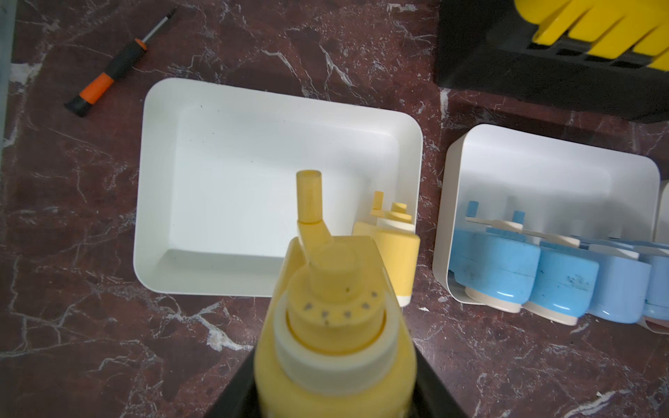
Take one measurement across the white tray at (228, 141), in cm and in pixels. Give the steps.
Real span ~ 27.2 cm
Edges: (138, 183), (417, 203)
Apparent span = sqrt((417 - 138)**2 + (203 - 183)**2) = 280 px
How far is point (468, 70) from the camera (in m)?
0.246
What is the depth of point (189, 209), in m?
0.256
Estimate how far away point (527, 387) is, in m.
0.321
